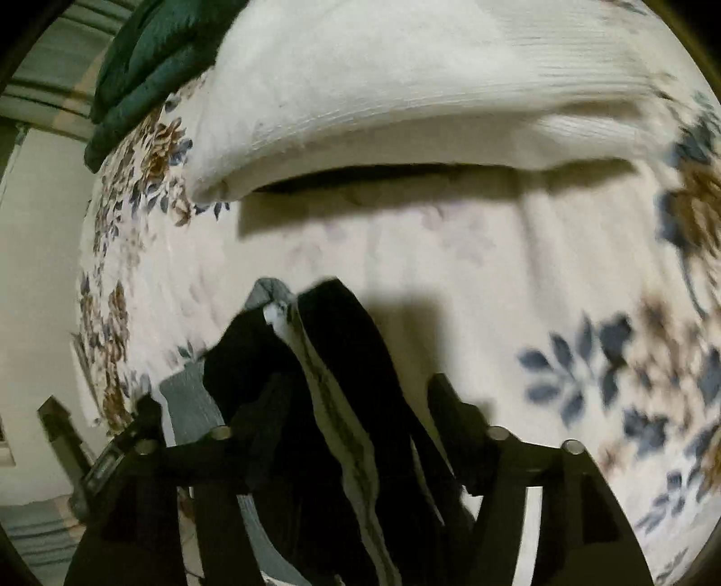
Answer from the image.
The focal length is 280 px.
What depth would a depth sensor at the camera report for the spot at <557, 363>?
12.9 centimeters
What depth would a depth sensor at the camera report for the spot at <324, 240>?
19.3 centimeters
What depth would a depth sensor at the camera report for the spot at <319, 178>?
19.7 centimeters
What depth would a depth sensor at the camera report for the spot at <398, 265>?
17.0 centimeters
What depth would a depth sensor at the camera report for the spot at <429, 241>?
16.2 centimeters
